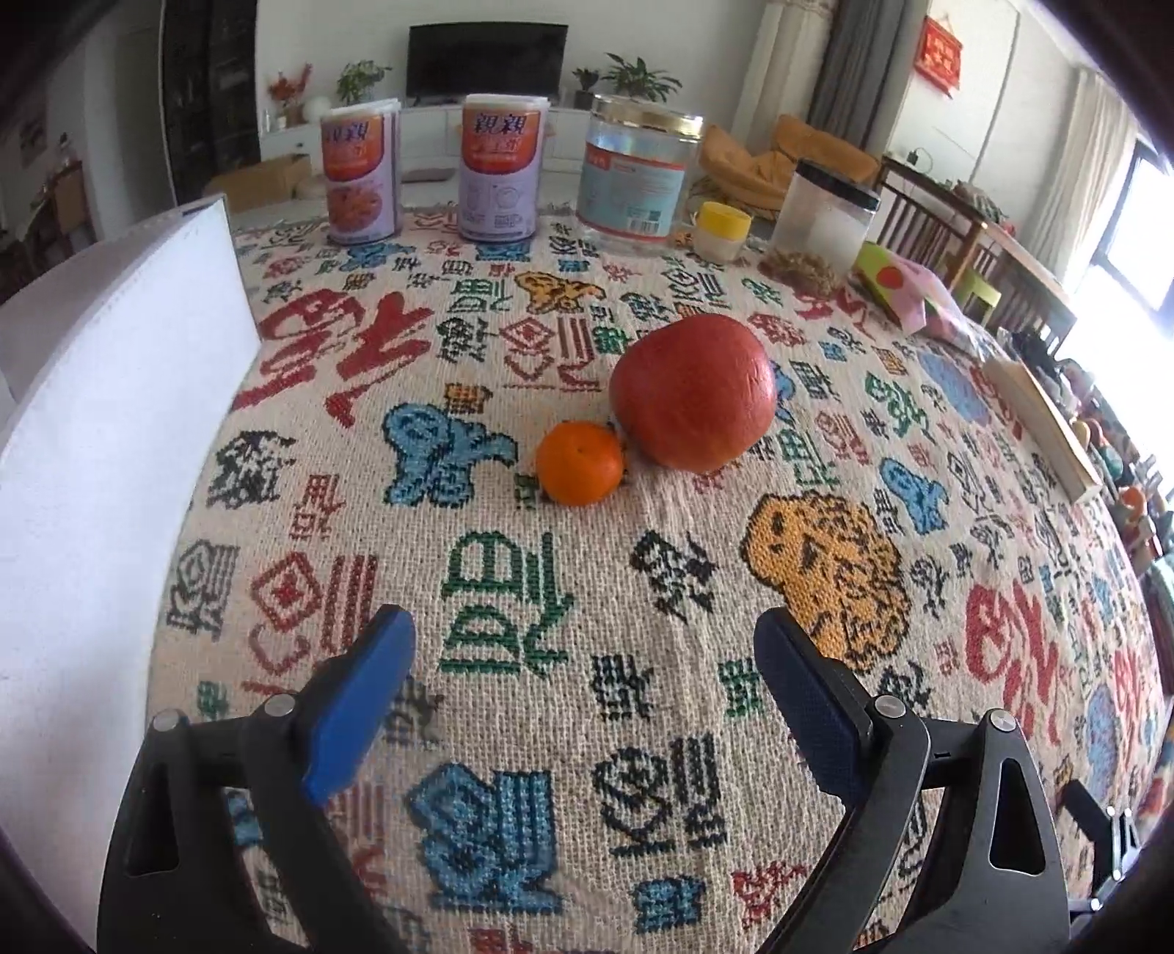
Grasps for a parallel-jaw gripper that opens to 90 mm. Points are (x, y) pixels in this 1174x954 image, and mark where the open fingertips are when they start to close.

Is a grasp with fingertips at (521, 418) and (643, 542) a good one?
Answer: Yes

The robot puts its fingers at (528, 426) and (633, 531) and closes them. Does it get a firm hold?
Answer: Yes

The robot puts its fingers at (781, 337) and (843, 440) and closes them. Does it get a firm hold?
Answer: No

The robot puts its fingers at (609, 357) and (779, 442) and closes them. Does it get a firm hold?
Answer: Yes

